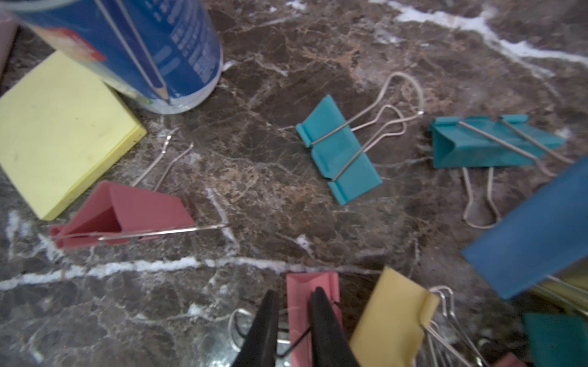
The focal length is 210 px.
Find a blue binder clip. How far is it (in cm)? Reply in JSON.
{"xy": [341, 161], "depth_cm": 11.0}
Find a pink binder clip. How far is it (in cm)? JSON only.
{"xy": [303, 283], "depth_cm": 10.9}
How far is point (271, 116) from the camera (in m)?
0.129
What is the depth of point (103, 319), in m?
0.118
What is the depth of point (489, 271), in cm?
8.4
